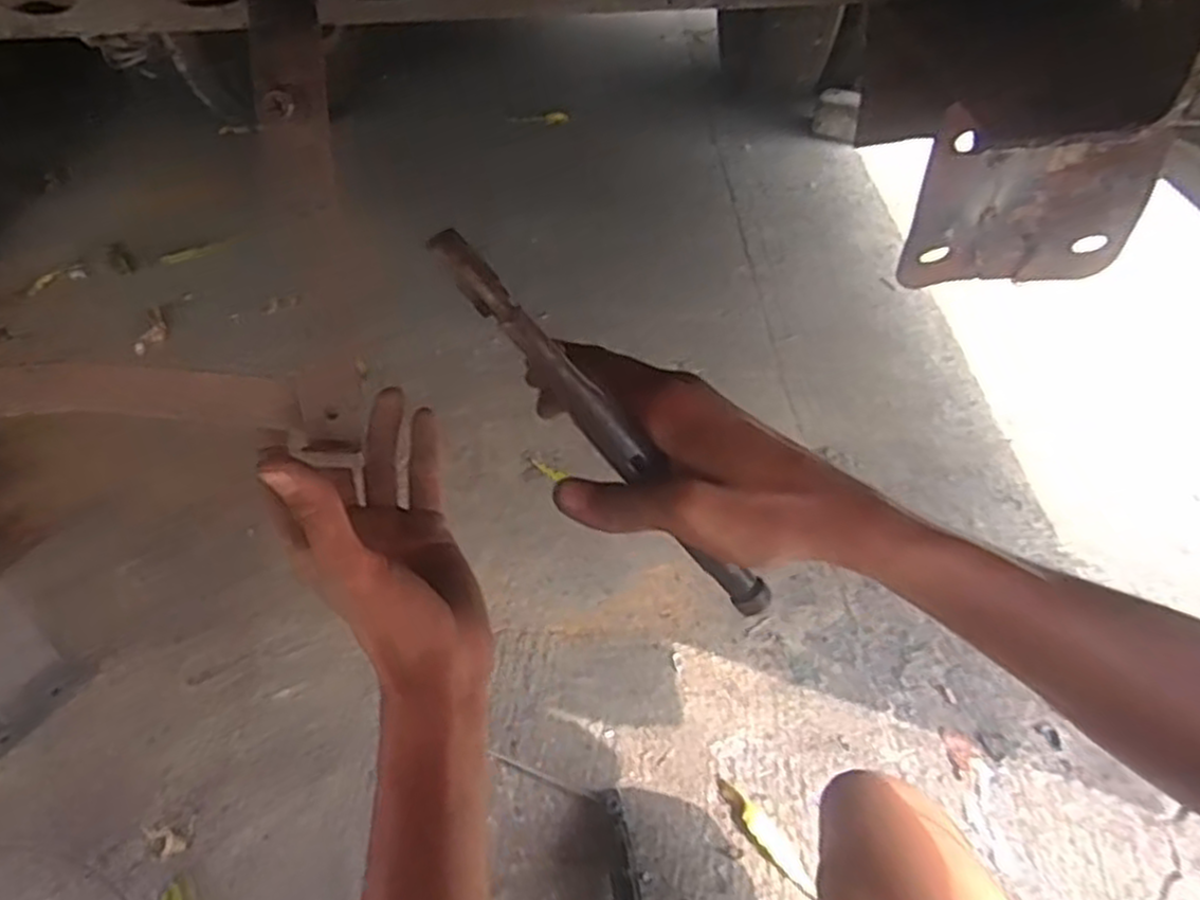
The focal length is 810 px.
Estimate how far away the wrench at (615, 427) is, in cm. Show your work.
Edge pixels: (436, 233), (765, 611)
True size across the view ~ 21.0 cm
Apparent size = sqrt((765 - 436)**2 + (611 - 233)**2) = 501 px
Depth = focal length * true size / apparent size = 810 * 21.0 / 501 = 34.0 cm
